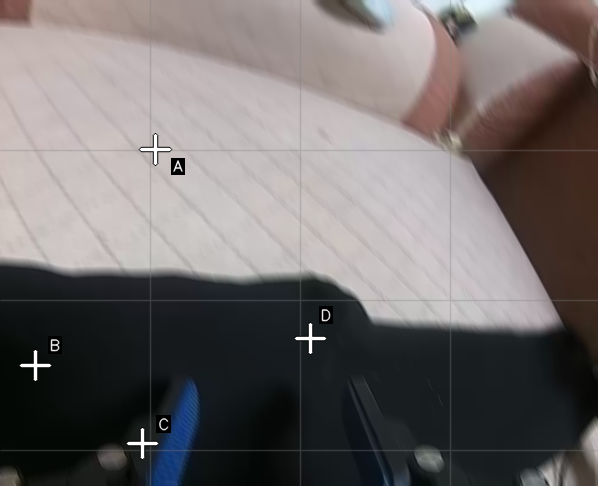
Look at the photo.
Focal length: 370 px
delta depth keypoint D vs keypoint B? Compared with keypoint B, keypoint D is farther from the lens by 2.5 in.
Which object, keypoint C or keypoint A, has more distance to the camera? Comparing keypoint C with keypoint A, the object at greater depth is keypoint A.
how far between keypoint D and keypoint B Keypoint D and keypoint B are 4.9 in apart.
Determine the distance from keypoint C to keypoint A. The estimated distance from keypoint A to keypoint C is 8.9 in.
